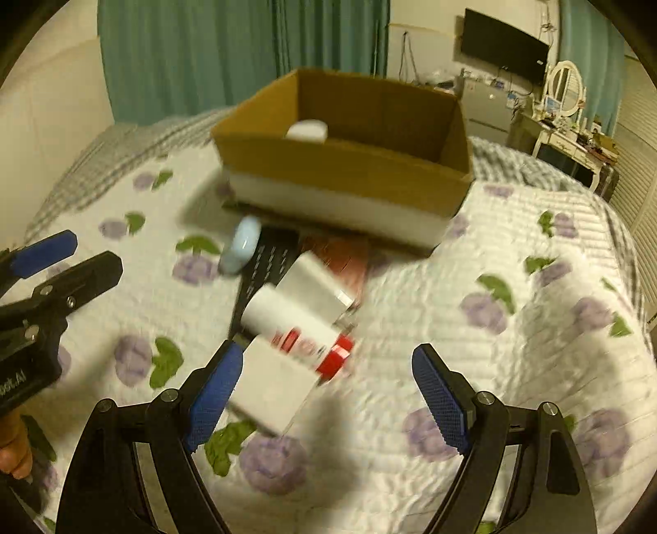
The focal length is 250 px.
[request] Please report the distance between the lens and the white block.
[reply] about 175 millimeters
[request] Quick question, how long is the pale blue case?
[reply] about 59 millimeters
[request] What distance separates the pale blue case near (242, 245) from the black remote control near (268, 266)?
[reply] about 29 millimeters
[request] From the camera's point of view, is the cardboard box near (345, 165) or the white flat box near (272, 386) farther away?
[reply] the cardboard box
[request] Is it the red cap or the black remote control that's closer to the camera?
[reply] the red cap
